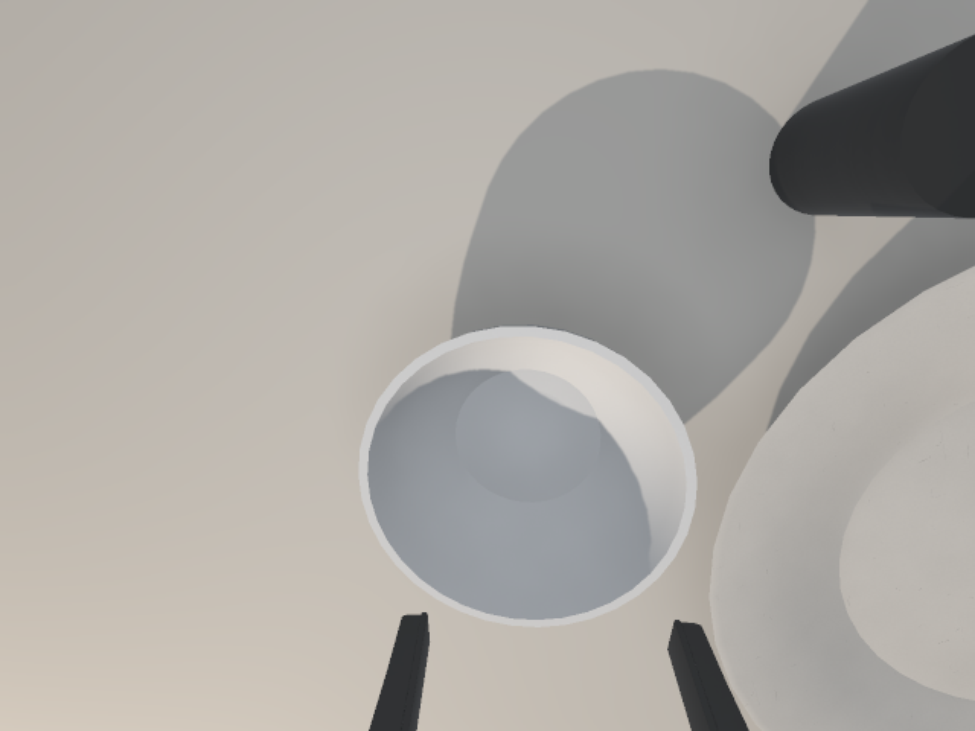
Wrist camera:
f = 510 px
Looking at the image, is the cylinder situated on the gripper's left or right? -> Right
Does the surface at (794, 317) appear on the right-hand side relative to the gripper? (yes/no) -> Yes
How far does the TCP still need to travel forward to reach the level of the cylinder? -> 45 millimeters
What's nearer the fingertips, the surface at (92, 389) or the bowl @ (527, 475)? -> The bowl @ (527, 475)
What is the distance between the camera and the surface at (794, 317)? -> 174 millimeters
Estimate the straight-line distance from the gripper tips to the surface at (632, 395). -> 81 millimeters
